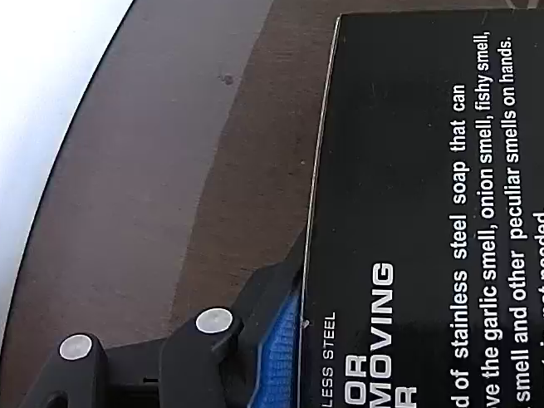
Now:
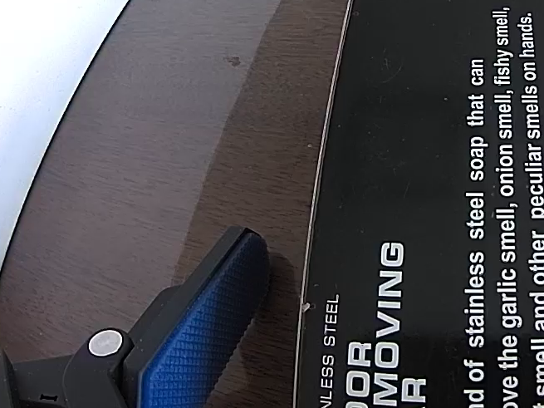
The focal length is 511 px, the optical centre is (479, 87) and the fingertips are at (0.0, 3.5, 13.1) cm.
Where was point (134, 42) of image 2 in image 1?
[130, 61]
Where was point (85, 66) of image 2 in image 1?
[84, 87]
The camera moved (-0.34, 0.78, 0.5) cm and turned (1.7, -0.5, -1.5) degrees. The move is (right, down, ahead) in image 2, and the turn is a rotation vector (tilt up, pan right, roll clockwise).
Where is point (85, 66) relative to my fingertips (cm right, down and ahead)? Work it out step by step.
Match in image 1: (84, 87)
Lens distortion: too large to triangulate
Estimated depth ≈ 14.0 cm
Right of the camera ≈ -13.8 cm
Down from the camera ≈ -0.7 cm
From the fingertips = (right, down, depth) - fingertips = (-13.8, -0.7, 14.0) - (0.0, 3.5, 13.1) = (-13.8, -4.2, 0.9) cm
Is that point where the fingertips would close? no
